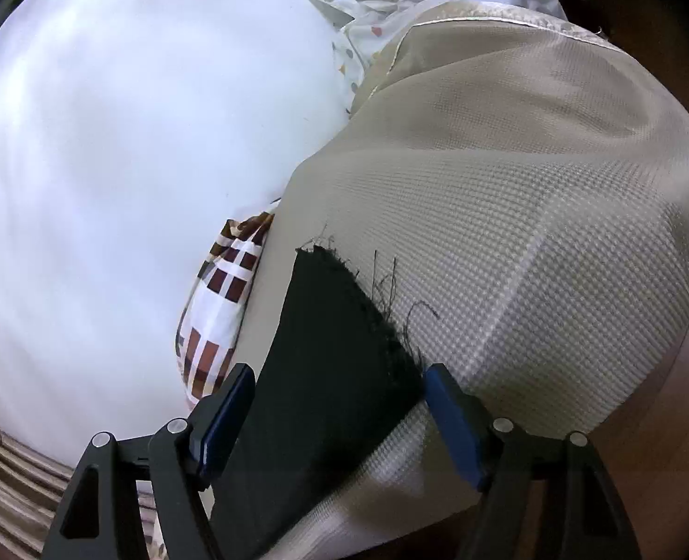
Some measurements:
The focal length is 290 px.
Distance of the spot at pixel x=264, y=58 from the lens?
a. 56 cm b. 26 cm
a. 56 cm

Tell me which of the spot at pixel x=506, y=425 and the spot at pixel x=198, y=250 sits nearer to the lens.
a. the spot at pixel x=198, y=250 b. the spot at pixel x=506, y=425
b. the spot at pixel x=506, y=425

how far away is the spot at pixel x=133, y=215 from the camera in this shot
a. 90 cm b. 40 cm c. 60 cm
c. 60 cm

I'd like the distance from the camera to the spot at pixel x=212, y=193.
a. 126 cm b. 66 cm
b. 66 cm

What's the depth of the spot at pixel x=195, y=220 in this frame?
a. 21 cm b. 67 cm c. 31 cm d. 46 cm
b. 67 cm

Compute the depth of the spot at pixel x=231, y=239 in camera coordinates.
a. 69 cm b. 40 cm c. 121 cm
a. 69 cm

